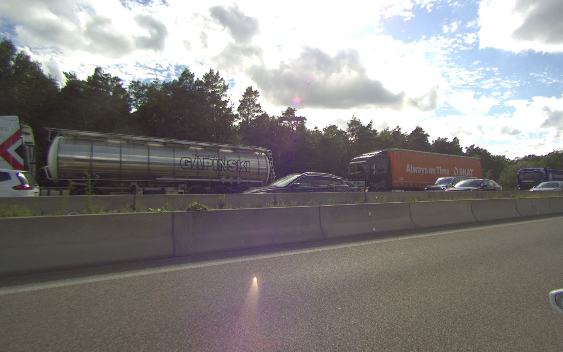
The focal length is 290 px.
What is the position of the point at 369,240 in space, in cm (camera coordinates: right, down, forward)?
(204, 143, 683)

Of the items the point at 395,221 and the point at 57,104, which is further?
the point at 57,104

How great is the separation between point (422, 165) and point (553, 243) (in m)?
19.5

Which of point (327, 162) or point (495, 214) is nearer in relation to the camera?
point (495, 214)

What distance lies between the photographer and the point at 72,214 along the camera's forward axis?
188 inches

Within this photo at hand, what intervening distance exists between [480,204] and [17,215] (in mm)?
13580

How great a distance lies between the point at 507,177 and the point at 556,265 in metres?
85.6

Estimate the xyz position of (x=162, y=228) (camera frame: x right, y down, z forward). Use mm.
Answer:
(-2280, 917, 5442)

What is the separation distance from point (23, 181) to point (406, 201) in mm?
12293

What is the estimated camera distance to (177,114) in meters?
43.7

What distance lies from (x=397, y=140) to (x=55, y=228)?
3235 inches

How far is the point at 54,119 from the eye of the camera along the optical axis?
44769 millimetres

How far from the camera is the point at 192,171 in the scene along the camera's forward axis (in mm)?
15930

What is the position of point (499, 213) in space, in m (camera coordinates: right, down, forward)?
(8.73, 1.38, 11.67)

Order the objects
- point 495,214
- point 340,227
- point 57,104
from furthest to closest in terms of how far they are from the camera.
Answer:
point 57,104 → point 495,214 → point 340,227

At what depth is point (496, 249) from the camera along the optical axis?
616 centimetres

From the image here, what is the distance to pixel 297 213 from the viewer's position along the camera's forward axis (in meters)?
7.00

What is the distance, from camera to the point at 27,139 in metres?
12.1

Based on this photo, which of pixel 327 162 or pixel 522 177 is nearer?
pixel 522 177

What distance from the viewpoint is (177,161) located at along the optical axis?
1540 centimetres

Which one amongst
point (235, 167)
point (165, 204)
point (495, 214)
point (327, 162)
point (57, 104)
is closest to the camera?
point (165, 204)

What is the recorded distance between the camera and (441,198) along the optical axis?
10153 millimetres

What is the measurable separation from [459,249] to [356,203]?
2.64 m
